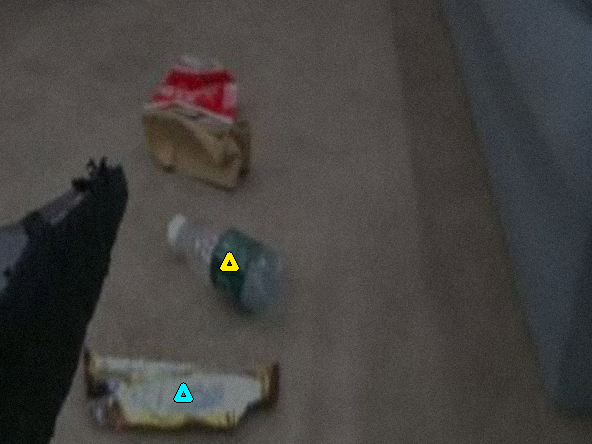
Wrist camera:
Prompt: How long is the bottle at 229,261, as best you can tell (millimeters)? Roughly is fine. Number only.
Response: 161

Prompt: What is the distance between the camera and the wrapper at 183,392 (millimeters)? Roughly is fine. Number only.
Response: 639

